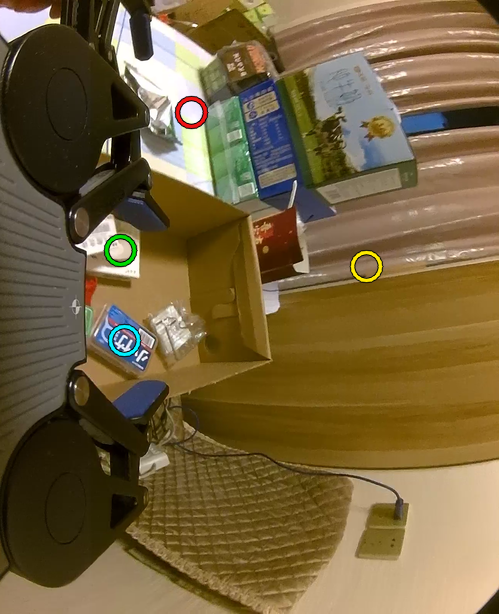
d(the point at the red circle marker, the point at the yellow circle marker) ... 110.4 centimetres
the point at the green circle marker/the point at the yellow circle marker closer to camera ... The point at the green circle marker
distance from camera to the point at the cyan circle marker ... 30.7 centimetres
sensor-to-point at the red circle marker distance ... 52.2 centimetres
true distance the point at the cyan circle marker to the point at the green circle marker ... 10.6 centimetres
